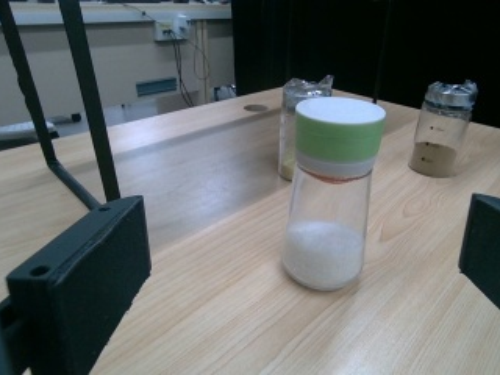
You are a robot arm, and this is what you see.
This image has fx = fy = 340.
If this shot were displayed unmirrored, unlike a selfie preview, is the foil-covered lid at pixel (447,96) on the right or left of the green-and-white lid at pixel (339,124)?
Options: left | right
right
To bring the green-and-white lid at pixel (339,124) horizontally closer to the foil-covered lid at pixel (447,96), is moving it rightward in the image the wrong way?
Options: no | yes
no
